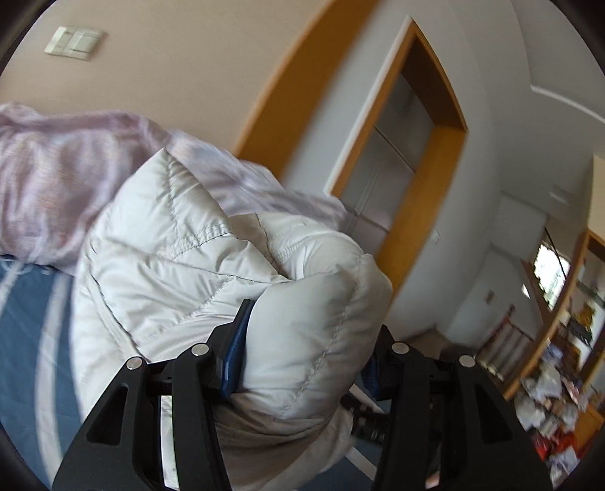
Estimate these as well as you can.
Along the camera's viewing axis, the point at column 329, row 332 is 82 millimetres out.
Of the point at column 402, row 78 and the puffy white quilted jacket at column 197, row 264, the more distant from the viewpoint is the point at column 402, row 78.
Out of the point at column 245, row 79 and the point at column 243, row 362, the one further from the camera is the point at column 245, row 79.
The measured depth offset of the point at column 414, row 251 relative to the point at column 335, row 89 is 877 millimetres.
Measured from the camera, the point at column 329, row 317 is 84 millimetres away.
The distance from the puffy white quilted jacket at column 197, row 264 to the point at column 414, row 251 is 1636 millimetres.
